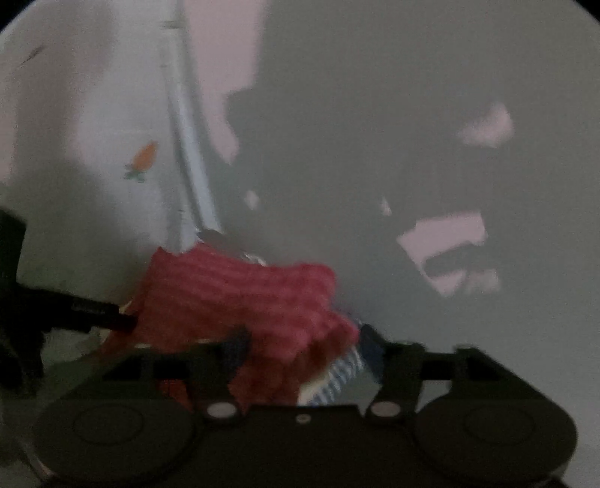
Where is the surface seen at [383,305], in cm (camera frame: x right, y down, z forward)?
(7.6, 4.9, 27.1)

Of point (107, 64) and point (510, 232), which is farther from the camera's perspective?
point (107, 64)

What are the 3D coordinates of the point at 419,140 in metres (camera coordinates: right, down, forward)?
(0.080, -0.083, 0.175)

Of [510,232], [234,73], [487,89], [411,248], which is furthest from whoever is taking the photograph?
[234,73]

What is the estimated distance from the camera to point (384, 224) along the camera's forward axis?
23.2 cm

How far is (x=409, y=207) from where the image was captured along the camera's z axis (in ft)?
0.680

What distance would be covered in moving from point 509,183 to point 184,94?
41.4 centimetres

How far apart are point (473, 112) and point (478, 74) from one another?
2.8 cm

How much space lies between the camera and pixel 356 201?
24.1cm

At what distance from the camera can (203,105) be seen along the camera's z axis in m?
0.328

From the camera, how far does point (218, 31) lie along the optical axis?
0.812 feet

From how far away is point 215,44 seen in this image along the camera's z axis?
262mm

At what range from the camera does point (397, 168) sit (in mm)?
199

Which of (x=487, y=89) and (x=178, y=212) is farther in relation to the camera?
(x=178, y=212)

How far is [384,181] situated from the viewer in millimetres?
213

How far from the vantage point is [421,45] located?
0.135m

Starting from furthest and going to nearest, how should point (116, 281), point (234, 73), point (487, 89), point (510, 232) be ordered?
point (116, 281) > point (234, 73) > point (510, 232) > point (487, 89)

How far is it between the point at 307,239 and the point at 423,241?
0.136m

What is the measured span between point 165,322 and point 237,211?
227 mm

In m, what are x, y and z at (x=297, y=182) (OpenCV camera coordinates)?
(-0.011, -0.077, 0.283)

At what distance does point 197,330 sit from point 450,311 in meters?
0.204

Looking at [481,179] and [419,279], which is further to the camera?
[419,279]

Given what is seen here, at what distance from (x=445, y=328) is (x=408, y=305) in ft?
0.139
